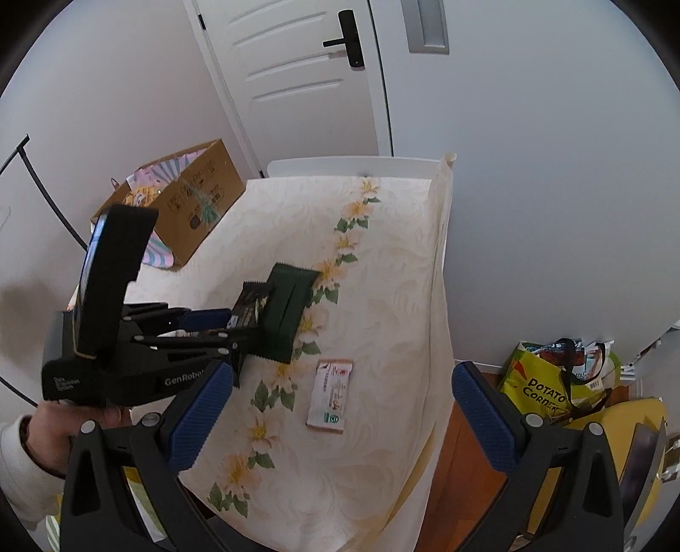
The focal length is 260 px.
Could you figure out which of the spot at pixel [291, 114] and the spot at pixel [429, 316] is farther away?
the spot at pixel [291, 114]
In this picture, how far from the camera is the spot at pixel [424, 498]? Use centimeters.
approx. 10.8 cm
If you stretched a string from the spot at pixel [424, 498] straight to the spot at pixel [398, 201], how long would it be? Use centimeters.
approx. 27.9 cm
